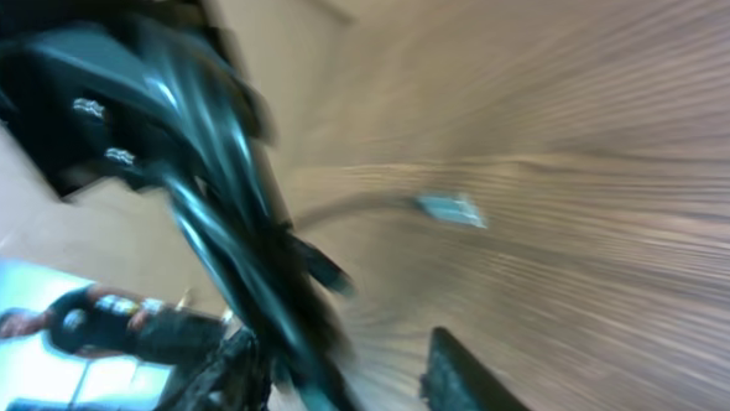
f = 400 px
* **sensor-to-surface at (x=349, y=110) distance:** 0.724 metres.
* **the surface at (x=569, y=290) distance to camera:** 0.253 metres.
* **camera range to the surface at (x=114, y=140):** 0.150 metres.
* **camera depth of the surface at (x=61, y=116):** 0.147 metres.
